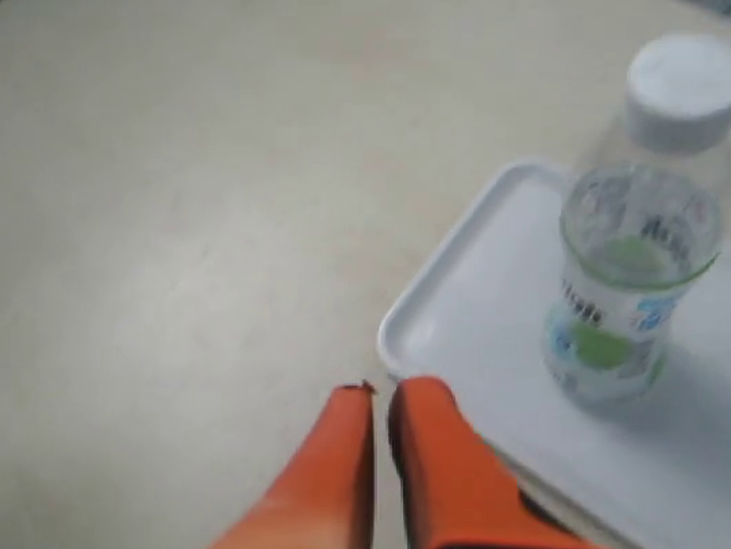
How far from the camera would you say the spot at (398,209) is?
It's roughly 0.520 meters from the lens.

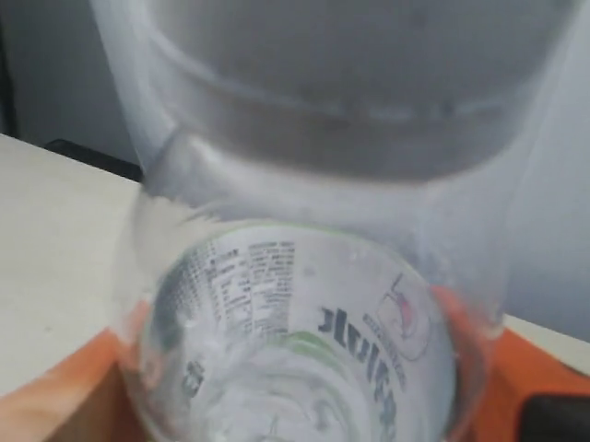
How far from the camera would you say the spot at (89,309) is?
It's roughly 0.415 meters from the lens.

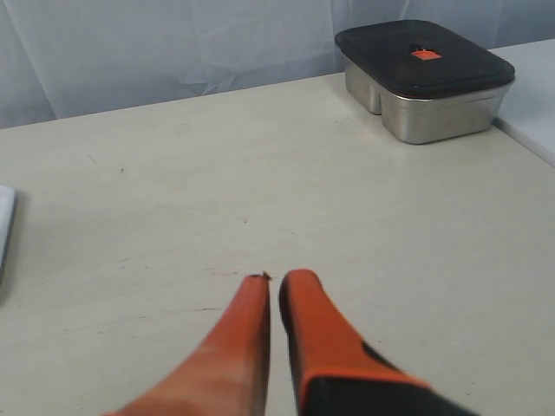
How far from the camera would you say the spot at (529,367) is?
It's roughly 0.271 meters from the lens.

